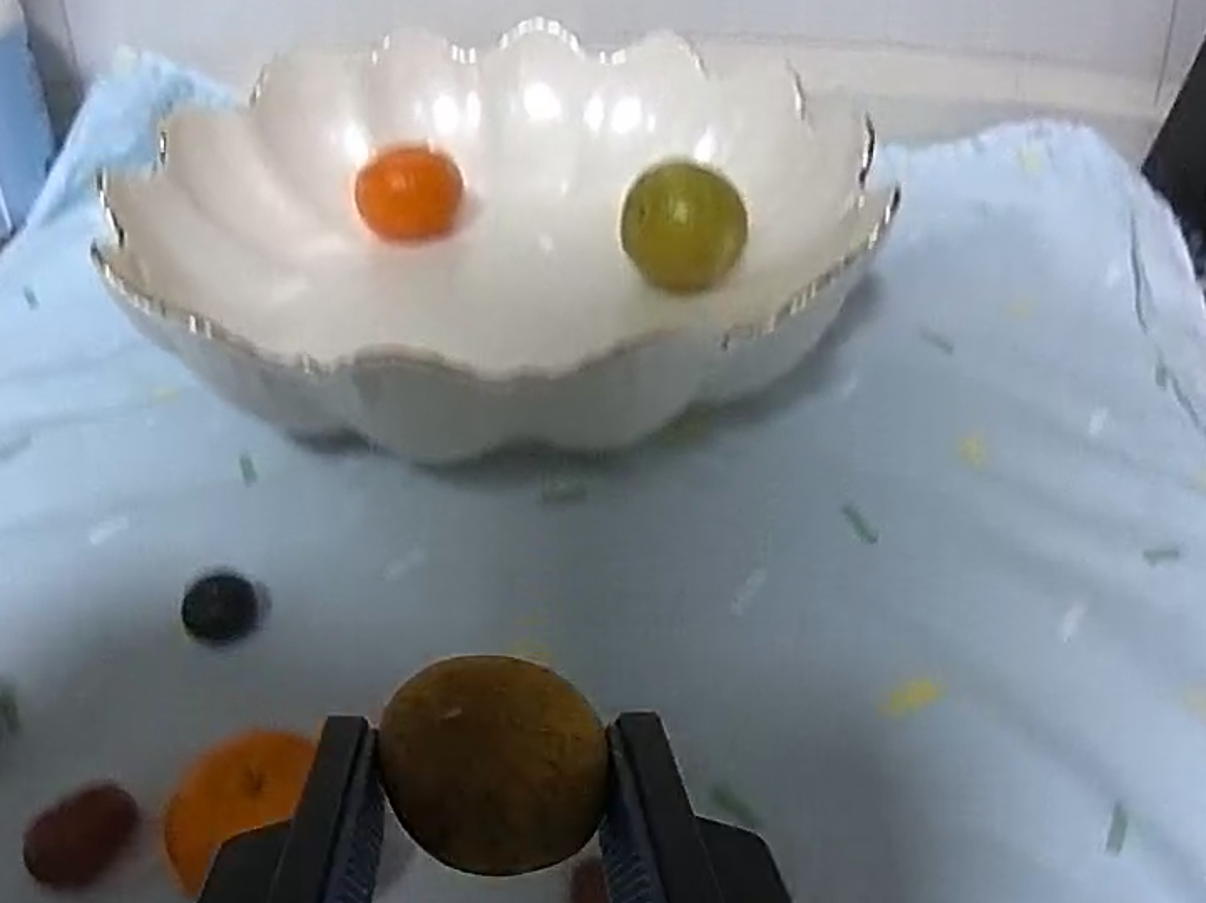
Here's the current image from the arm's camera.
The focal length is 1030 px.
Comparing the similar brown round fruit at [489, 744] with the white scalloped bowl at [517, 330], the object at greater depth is the white scalloped bowl.
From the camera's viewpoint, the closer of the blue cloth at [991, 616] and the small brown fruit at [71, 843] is the small brown fruit.
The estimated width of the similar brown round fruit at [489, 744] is 2.5 centimeters.
